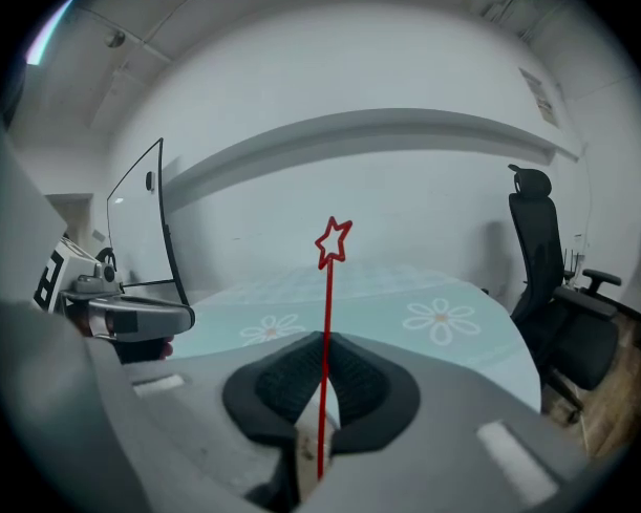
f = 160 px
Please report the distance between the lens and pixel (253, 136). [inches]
~26in.
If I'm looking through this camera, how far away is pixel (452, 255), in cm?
~78cm.
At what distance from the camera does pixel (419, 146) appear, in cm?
~68cm.
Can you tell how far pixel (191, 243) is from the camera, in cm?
~104cm.
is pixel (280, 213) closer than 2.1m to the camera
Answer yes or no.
Yes.
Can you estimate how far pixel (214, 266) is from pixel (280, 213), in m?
~0.65m.
